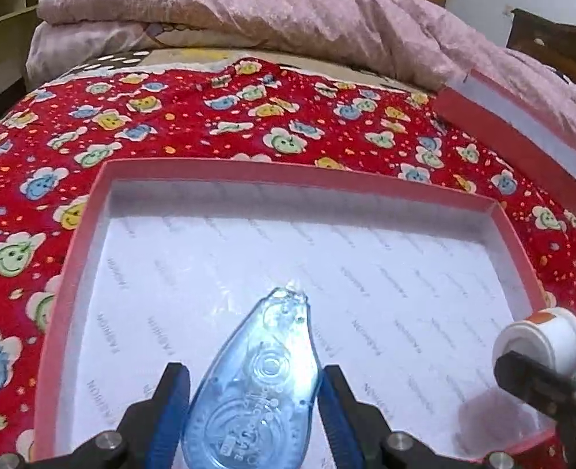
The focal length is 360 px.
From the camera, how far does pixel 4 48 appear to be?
1141 mm

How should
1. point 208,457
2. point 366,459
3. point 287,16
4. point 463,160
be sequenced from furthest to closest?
point 287,16
point 463,160
point 208,457
point 366,459

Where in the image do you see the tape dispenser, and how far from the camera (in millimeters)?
(250,401), 105 millimeters

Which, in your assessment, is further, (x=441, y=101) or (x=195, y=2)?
(x=195, y=2)

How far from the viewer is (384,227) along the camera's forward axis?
240 millimetres

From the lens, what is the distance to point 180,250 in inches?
7.60

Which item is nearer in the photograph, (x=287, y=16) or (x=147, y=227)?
(x=147, y=227)

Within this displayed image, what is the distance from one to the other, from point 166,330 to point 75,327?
46 millimetres

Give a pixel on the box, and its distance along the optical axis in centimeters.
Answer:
[74,263], 14.5 centimeters

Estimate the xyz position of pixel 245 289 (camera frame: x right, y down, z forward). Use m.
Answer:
(-0.023, 0.029, 0.185)

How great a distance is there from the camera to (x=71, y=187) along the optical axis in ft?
0.721

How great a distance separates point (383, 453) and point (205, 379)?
0.214 ft

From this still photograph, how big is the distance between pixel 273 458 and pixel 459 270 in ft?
0.632

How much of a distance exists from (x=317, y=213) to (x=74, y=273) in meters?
0.151

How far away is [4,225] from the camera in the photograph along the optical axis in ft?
0.597

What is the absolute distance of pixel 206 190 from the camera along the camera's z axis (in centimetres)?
21.1

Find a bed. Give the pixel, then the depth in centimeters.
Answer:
[207, 131], 31.0 centimeters

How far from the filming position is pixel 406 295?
0.207m

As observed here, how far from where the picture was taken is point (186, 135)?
0.950 feet

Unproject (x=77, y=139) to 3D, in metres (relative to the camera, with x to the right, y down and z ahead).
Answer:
(-0.186, -0.092, 0.270)
